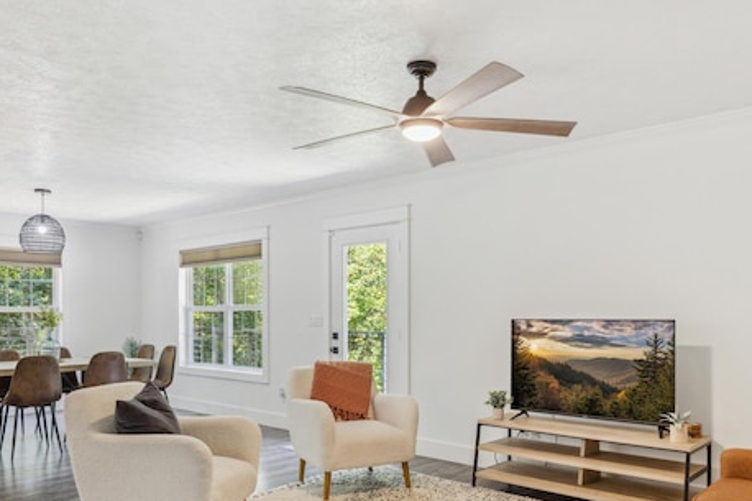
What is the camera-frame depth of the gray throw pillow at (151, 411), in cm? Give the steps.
Edge pixels: (114, 421), (178, 421)
Actual size across the view ~ 31.3 cm
Size in the image = 178 - 114 = 64 px
Focal length ~ 640 px
Depth = focal length * actual size / size in the image = 640 * 31.3 / 64 = 313.0 cm
